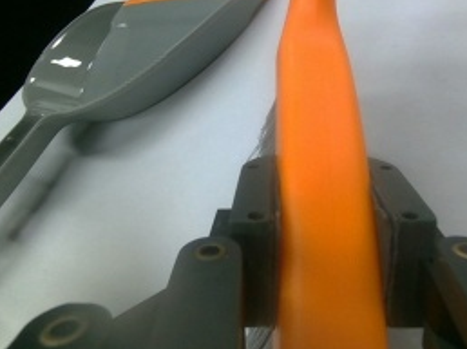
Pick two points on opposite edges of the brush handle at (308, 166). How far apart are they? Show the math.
Physical span ≈ 2.0 cm
Endpoints: (277, 166), (366, 166)
Span in pixels = 366 − 277 = 89 px
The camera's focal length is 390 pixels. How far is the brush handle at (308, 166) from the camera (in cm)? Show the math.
Distance = focal length × physical span ÷ span in pixels = 390 × 2.0 ÷ 89 = 8.8 cm
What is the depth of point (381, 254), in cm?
8.0
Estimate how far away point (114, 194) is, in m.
0.219
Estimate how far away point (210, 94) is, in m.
0.227
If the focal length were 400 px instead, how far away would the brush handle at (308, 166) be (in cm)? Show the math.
Distance = focal length × physical span ÷ span in pixels = 400 × 2.0 ÷ 89 = 9.0 cm
